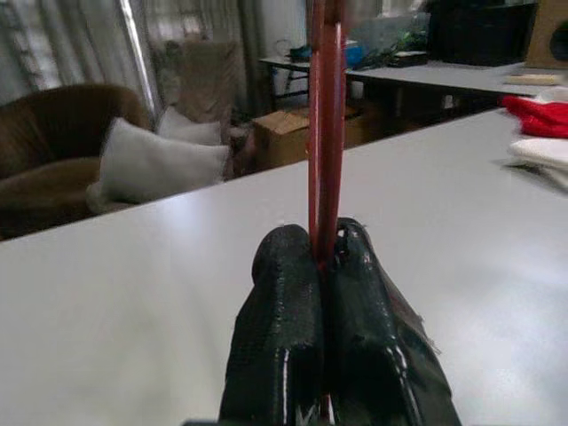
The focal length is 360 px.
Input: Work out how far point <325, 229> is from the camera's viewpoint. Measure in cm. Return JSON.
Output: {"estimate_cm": 7.7}
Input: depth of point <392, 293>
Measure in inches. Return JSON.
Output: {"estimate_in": 2.8}
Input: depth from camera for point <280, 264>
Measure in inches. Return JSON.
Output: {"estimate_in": 2.8}
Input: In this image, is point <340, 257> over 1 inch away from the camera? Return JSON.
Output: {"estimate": true}
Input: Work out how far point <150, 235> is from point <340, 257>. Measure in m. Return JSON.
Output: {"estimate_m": 0.380}
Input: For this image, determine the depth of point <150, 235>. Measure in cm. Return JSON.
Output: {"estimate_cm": 41.7}
